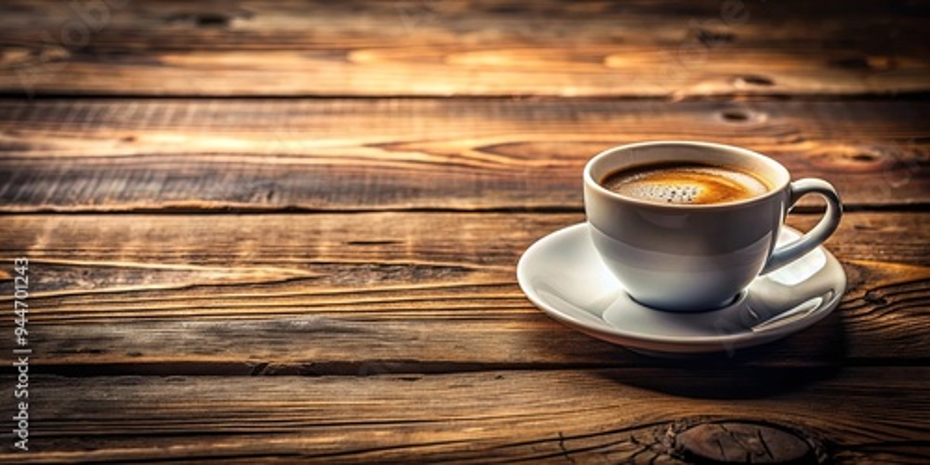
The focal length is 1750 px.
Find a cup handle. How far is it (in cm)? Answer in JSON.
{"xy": [815, 231], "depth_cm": 77.9}
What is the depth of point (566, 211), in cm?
90.2
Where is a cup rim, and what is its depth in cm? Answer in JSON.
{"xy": [687, 205], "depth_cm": 73.3}
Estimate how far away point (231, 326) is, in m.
0.774
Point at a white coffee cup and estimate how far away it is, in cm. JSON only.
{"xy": [696, 231], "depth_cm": 73.6}
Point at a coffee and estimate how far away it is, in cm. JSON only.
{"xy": [685, 183], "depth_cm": 79.3}
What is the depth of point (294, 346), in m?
0.755
